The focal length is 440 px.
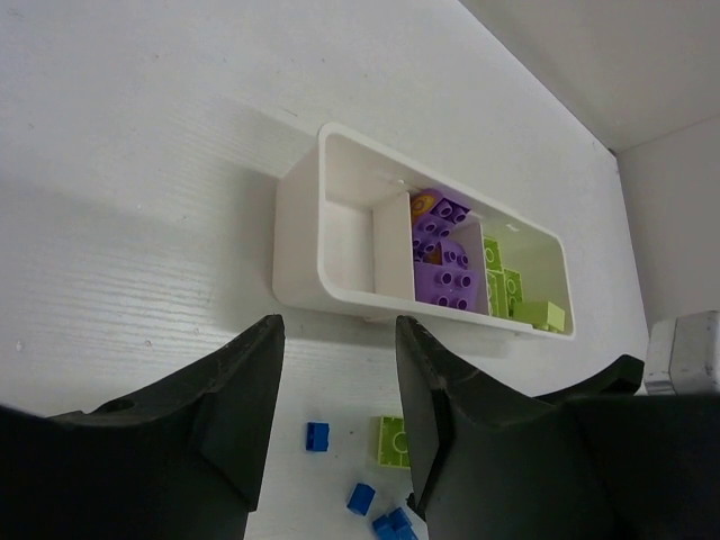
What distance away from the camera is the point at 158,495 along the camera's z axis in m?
0.06

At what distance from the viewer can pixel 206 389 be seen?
0.08 m

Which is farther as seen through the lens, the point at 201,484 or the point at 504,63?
the point at 504,63

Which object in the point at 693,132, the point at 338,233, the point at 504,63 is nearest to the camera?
the point at 338,233

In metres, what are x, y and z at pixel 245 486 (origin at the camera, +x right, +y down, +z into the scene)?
(-0.027, 0.048, 0.100)

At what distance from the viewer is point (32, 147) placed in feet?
0.64

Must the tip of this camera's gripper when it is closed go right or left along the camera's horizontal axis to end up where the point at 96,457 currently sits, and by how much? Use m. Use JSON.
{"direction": "left", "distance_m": 0.023}

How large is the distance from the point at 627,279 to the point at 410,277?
1.889 feet

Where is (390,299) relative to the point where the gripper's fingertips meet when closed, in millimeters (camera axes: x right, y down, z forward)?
(21, -4, 86)

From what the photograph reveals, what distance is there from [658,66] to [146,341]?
0.78 metres

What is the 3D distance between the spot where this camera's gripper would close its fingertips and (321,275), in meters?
0.06

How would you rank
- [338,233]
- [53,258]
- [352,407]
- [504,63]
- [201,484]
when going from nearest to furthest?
[201,484] → [53,258] → [352,407] → [338,233] → [504,63]

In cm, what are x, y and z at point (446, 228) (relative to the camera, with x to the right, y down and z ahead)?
(5.8, -3.3, 30.7)

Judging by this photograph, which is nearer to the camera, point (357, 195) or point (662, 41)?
point (357, 195)

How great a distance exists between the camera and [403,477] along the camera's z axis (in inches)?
11.64

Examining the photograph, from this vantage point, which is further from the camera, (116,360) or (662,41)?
(662,41)

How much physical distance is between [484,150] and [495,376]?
0.24 metres

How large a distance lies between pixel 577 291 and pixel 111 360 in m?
0.53

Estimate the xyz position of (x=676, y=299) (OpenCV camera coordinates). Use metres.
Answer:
(0.527, 0.039, 0.731)

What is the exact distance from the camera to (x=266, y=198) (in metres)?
0.27

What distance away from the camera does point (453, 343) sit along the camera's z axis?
36.3 centimetres

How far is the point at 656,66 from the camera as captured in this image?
0.65 m

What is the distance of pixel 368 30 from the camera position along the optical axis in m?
0.38

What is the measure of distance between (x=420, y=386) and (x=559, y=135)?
0.65 metres

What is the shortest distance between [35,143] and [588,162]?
2.410 ft

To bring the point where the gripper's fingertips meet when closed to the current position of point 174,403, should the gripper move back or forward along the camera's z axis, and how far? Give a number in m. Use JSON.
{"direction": "back", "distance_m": 0.074}

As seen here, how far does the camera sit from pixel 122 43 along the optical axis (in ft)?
0.76
